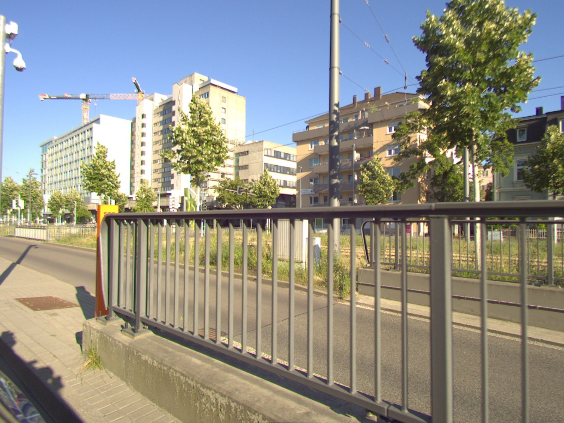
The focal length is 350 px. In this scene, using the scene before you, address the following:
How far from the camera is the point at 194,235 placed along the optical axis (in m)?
13.9

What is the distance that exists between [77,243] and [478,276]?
18.5 m

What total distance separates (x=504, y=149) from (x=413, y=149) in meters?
9.83

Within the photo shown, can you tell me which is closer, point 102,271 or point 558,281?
point 558,281

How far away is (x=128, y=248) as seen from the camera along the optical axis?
589 inches

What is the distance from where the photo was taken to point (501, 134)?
34187 mm

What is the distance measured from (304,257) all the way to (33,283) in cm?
606

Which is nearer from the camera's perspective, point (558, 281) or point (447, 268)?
point (558, 281)

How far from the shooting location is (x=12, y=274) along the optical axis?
8803 millimetres

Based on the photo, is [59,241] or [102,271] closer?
[102,271]

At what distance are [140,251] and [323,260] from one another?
704cm

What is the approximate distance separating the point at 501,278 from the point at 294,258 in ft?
14.9

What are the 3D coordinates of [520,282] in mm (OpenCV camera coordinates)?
(4801, 1385, 7062)

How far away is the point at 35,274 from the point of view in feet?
29.2

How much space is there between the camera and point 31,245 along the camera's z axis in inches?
791

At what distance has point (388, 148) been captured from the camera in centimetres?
4319

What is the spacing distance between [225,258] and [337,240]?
129 inches

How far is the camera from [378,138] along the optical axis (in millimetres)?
43932

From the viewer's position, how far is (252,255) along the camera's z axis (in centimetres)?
961

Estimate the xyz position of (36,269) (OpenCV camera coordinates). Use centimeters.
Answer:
(-733, 169, 1053)

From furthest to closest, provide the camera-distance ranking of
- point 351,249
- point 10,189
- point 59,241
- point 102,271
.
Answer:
point 10,189, point 59,241, point 351,249, point 102,271

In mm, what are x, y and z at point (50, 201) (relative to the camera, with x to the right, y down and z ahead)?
(-52002, -2310, 79236)

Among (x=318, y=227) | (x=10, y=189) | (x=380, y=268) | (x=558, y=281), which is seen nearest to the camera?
(x=558, y=281)
